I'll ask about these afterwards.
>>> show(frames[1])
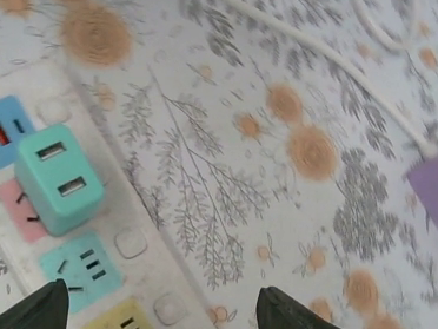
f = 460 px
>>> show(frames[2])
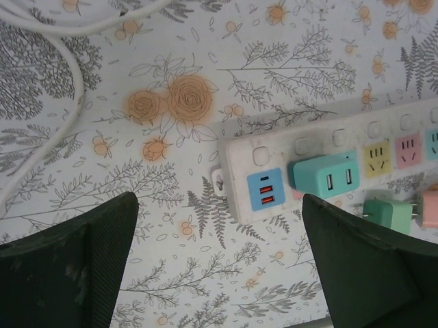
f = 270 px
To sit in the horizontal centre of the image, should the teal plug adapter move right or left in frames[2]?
left
